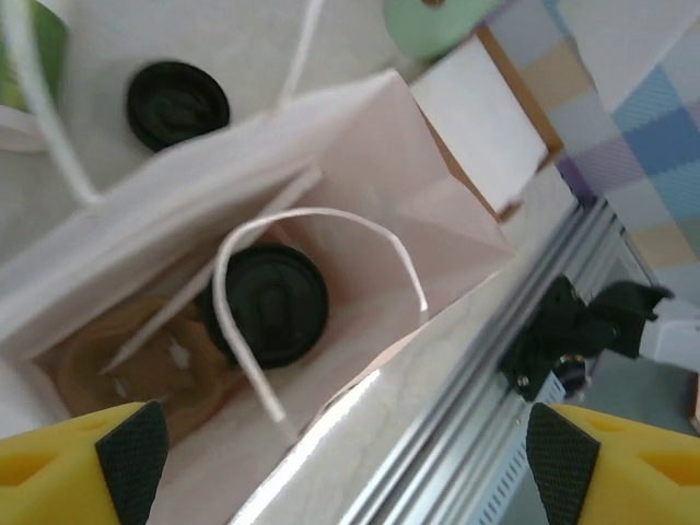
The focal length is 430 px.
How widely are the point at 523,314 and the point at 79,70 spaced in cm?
58.7

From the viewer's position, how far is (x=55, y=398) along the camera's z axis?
29.1 centimetres

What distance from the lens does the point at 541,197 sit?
669 mm

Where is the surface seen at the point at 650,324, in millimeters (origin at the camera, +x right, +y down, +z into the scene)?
(327, 64, 453)

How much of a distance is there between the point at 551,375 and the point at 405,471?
0.27 meters

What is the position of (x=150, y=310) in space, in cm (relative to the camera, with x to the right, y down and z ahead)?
(-15.0, 3.6, 33.1)

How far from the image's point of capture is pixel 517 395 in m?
0.56

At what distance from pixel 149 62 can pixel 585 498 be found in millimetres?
473

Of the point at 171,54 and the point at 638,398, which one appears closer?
the point at 171,54

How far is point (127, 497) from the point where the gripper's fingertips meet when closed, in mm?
44

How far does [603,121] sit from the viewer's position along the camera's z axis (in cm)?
68.6

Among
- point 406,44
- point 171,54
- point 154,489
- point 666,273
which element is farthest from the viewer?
point 666,273

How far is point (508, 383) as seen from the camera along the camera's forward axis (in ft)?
1.83

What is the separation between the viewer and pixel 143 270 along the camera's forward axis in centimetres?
30.3

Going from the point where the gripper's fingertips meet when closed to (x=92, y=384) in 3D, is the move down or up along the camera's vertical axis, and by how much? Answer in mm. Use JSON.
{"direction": "down", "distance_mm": 54}

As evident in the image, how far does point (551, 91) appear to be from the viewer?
708mm

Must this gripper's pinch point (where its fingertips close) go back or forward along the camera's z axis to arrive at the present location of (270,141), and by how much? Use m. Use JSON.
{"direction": "forward", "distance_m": 0.112}

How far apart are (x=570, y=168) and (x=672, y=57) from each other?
0.22 m

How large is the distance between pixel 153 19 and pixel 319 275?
32.5 cm

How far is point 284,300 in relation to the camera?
0.30 m

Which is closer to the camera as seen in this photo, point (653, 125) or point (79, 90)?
point (79, 90)

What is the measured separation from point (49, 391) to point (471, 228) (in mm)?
295

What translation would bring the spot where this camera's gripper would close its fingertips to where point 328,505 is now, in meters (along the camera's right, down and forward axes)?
(-0.015, 0.200, 0.321)

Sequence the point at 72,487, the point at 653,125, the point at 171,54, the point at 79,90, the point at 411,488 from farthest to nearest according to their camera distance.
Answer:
the point at 653,125
the point at 411,488
the point at 171,54
the point at 79,90
the point at 72,487

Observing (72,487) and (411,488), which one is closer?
(72,487)

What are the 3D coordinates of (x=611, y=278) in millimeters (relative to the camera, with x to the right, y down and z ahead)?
(454, 25, 722)

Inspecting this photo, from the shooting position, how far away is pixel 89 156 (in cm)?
37.2
